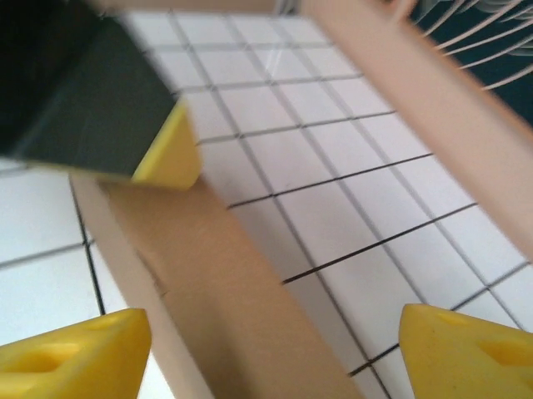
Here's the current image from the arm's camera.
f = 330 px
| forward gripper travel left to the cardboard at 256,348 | 19 mm |
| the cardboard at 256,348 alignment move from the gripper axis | 6 mm to the left; 33 mm down |
